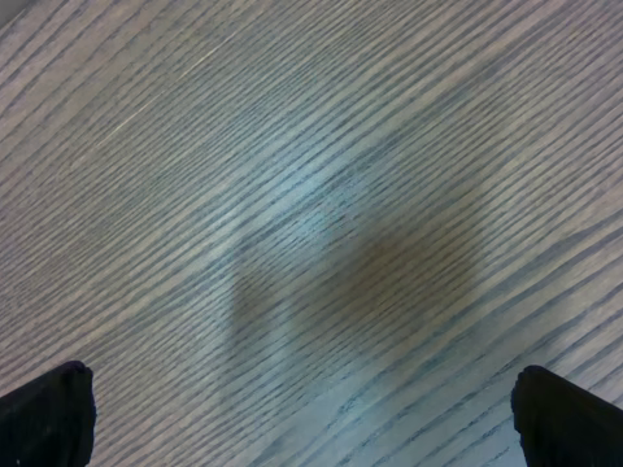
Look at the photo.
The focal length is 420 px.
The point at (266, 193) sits 20.1 centimeters from the camera.
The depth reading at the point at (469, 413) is 19.1 centimeters.
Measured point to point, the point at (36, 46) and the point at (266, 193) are 14.4 centimeters apart.
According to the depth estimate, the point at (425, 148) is 19.2 centimeters from the camera.
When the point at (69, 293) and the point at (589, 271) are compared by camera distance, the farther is the point at (69, 293).
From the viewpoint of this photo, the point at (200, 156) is 20.5 centimeters away.
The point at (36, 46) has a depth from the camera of 21.5 centimeters.
